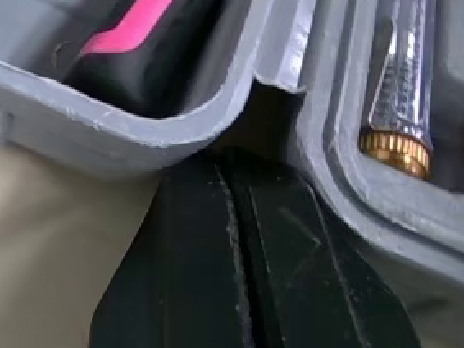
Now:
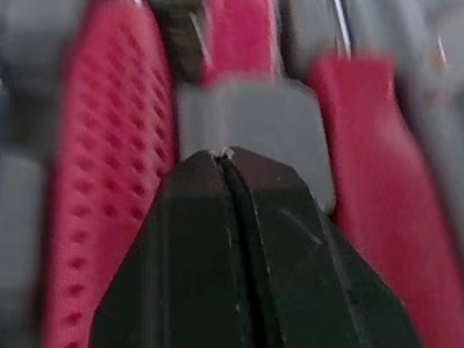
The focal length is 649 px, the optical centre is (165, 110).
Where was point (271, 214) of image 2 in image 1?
on the gripper
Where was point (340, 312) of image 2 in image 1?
on the gripper
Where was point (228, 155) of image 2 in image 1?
on the gripper
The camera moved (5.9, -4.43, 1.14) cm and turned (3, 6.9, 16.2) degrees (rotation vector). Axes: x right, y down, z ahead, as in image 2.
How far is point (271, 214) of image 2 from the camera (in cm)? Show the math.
Match in image 1: it moves with the camera, so can't triangulate
Estimated depth ≈ 7.0 cm
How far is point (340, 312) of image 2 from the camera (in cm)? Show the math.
Match in image 1: it moves with the camera, so can't triangulate
Estimated depth ≈ 6.0 cm
